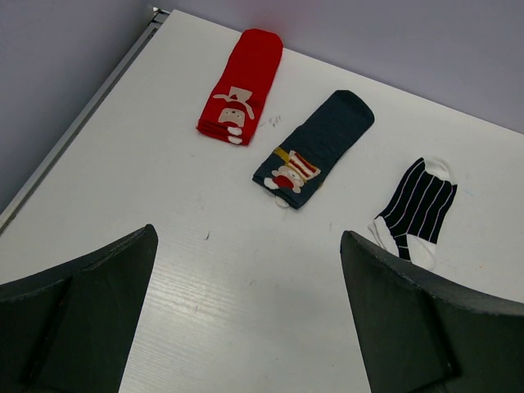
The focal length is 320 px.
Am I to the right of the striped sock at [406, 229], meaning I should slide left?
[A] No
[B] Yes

[A] No

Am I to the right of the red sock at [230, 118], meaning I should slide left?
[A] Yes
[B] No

[A] Yes

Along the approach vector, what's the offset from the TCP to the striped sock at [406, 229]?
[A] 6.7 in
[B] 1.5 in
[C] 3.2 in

[A] 6.7 in

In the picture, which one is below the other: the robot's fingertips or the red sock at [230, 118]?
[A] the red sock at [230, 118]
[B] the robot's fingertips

[B] the robot's fingertips

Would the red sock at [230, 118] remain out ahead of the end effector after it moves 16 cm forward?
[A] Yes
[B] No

[A] Yes

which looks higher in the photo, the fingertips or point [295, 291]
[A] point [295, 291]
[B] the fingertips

[B] the fingertips

